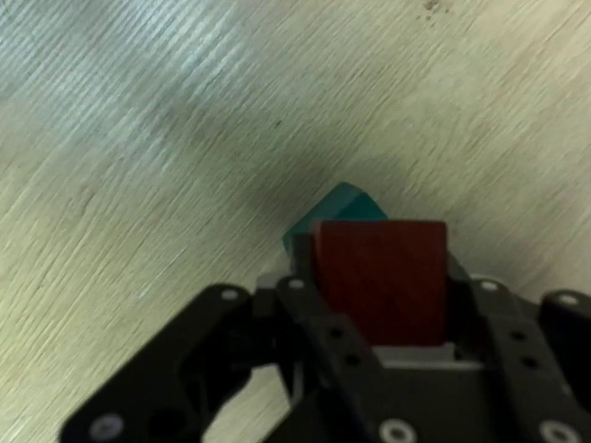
- Tell me the distance from the viewpoint to the point at (x=322, y=272). Answer in a sentence.
- The camera sees the point at (x=322, y=272) at a depth of 0.140 meters.
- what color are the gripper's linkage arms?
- The gripper's arms are black.
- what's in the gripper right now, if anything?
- The gripper is holding a red block.
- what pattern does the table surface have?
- fine diagonal wood-grain lines
- the depth at the point at (x=139, y=215)? Answer in a sentence.
- The distance between the lens and the point at (x=139, y=215) is 0.257 meters.
- From the camera, how far is the green block at (x=335, y=205)? Answer in a sentence.
- Looking through the camera, the green block at (x=335, y=205) is about 0.241 meters away.
